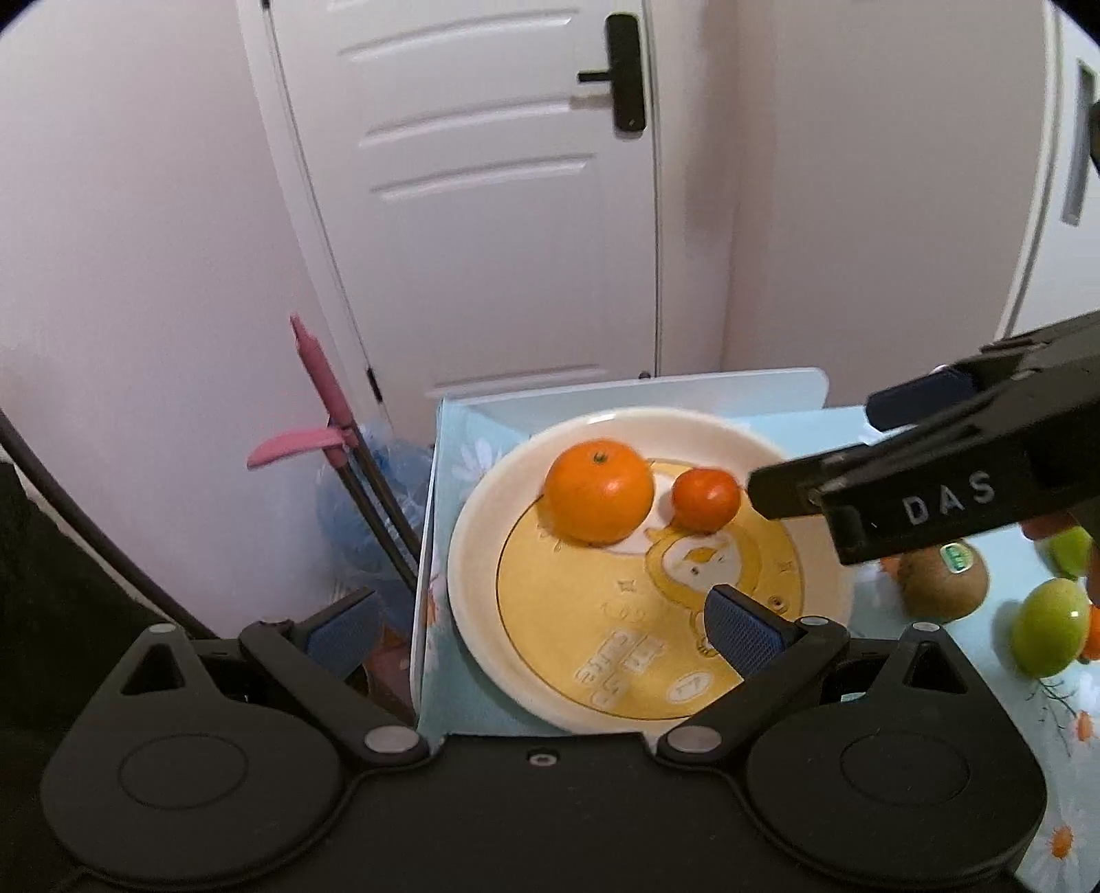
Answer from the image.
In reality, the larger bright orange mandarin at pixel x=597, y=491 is 2.2 in wide.
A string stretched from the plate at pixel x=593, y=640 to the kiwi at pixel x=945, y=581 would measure 7.4 in.
